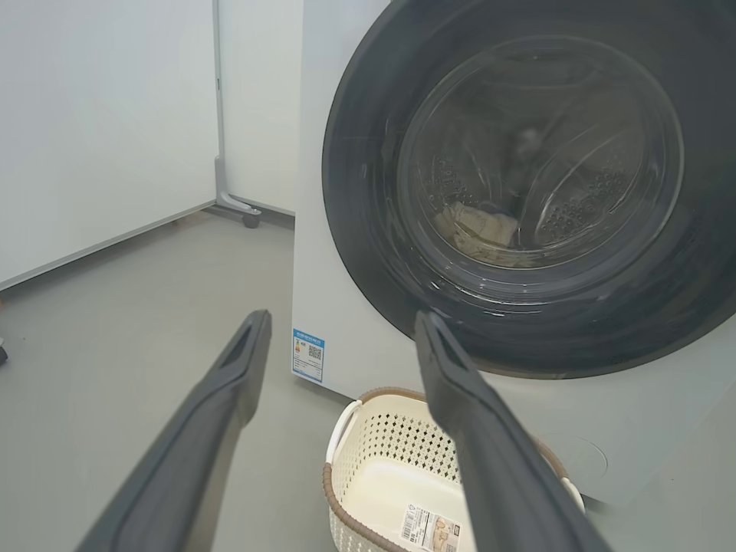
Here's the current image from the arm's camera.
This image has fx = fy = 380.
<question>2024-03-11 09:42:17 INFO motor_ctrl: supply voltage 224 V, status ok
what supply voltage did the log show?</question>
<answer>224 V</answer>
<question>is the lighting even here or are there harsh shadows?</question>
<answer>the lighting is soft and fairly even, with no harsh shadows.</answer>
<question>Find the depth of the surface at (376, 60). Spell it out.</question>
<answer>forty-one centimetres</answer>
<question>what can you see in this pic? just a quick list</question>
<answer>washing machine, plastic basket, white panels, gripper fingers</answer>
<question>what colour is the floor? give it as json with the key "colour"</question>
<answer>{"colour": "grey"}</answer>
<question>what's the real distance the surface at (365, 419) to the washing machine at pixel (312, 229)
Spell it out.</question>
<answer>thirty centimetres</answer>
<question>Please report how much more distance separates the camera from the surface at (365, 419) than from the surface at (681, 355). Spell it out.</question>
<answer>thirteen centimetres</answer>
<question>What's the distance to the washing machine at pixel (312, 229) from the camera position? Spell it out.</question>
<answer>fifty-seven centimetres</answer>
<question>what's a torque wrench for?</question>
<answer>it's for tightening bolts or nuts to a set torque so they aren't too loose or too tight.</answer>
